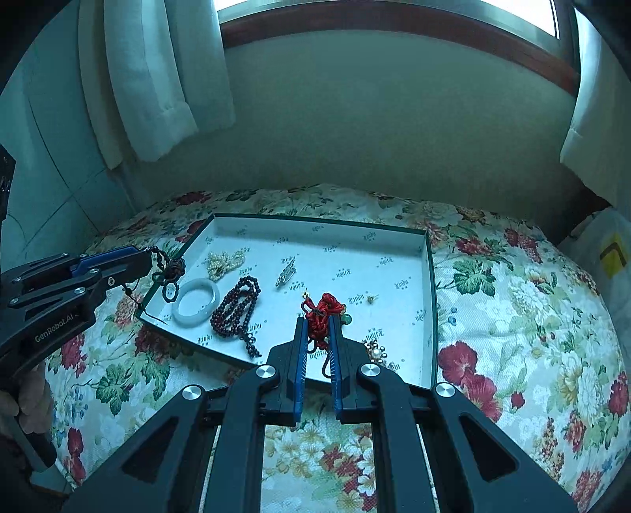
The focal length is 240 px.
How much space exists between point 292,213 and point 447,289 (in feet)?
0.907

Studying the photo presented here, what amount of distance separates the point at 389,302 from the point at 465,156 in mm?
401

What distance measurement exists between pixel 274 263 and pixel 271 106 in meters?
0.361

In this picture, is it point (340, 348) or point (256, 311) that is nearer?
point (340, 348)

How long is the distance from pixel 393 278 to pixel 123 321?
39.0 centimetres

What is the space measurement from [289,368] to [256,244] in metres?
0.294

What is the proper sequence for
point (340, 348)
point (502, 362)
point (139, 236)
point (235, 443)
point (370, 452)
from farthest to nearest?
point (139, 236)
point (502, 362)
point (370, 452)
point (340, 348)
point (235, 443)

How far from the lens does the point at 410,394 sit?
0.208 feet

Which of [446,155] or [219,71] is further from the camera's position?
[446,155]

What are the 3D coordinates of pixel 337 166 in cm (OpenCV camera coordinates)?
(4.2, -22.0, 51.3)

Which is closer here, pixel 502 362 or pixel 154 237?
pixel 502 362

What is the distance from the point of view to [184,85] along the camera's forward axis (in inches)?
12.43

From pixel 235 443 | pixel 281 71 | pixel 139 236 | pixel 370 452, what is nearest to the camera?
pixel 235 443

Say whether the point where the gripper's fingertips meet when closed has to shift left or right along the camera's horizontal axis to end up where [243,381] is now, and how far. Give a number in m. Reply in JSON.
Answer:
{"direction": "left", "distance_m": 0.026}

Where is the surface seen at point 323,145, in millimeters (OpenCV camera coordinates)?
(12, -261, 484)

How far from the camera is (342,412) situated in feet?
0.212

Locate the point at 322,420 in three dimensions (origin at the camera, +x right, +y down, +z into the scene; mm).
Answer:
(3, 138, 182)

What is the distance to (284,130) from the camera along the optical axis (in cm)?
47.3

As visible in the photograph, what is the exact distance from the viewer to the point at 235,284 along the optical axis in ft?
0.991

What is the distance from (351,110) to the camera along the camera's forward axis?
419mm

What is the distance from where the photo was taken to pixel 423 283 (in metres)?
0.276

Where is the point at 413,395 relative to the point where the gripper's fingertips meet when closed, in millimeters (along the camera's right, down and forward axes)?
(31, 8, -60)

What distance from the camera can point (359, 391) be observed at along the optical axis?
7.2 cm

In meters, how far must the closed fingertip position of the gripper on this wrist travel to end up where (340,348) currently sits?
0.038

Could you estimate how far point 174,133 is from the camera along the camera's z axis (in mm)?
339

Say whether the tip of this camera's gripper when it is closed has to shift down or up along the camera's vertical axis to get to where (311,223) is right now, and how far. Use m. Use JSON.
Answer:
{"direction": "up", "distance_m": 0.095}

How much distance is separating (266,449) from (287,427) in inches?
1.17
